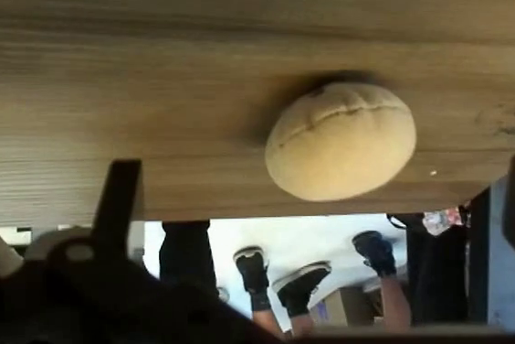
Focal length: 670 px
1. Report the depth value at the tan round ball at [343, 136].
about 20 centimeters
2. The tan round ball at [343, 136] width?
about 5 centimeters
